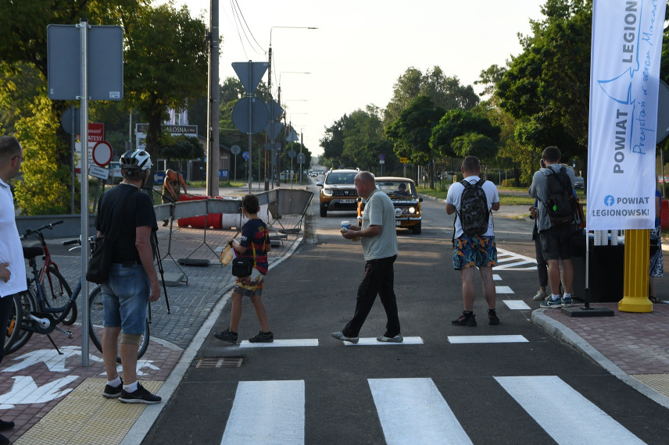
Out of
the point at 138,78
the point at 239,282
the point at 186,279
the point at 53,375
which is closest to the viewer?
the point at 53,375

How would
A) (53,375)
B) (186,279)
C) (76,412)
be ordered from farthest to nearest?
1. (186,279)
2. (53,375)
3. (76,412)

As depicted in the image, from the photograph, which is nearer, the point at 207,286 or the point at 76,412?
the point at 76,412

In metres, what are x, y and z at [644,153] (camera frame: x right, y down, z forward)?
(3.41, -0.76, 9.24)

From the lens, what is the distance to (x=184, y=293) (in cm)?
1161

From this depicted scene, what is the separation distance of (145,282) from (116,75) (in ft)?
6.46

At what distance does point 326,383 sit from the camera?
662cm

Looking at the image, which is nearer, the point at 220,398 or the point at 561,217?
the point at 220,398

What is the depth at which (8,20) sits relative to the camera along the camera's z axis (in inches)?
772

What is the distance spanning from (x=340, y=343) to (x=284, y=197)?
43.5 ft

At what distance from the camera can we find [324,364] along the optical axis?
7.32 meters

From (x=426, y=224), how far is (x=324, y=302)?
15794 mm

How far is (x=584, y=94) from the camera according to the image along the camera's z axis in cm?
2724

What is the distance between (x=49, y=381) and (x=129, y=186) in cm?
182

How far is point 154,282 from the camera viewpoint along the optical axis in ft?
19.0

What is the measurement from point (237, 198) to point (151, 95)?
42.8 ft

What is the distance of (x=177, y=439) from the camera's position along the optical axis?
517cm

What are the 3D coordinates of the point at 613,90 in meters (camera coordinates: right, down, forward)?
(3.03, -1.44, 9.12)

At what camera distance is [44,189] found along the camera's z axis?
21672 mm

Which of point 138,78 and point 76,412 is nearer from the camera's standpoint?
point 76,412

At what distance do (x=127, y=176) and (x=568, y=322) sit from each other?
5061 millimetres

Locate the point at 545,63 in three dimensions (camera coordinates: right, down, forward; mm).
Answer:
(6934, -5215, 27591)

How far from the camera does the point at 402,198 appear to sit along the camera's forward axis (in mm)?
22475
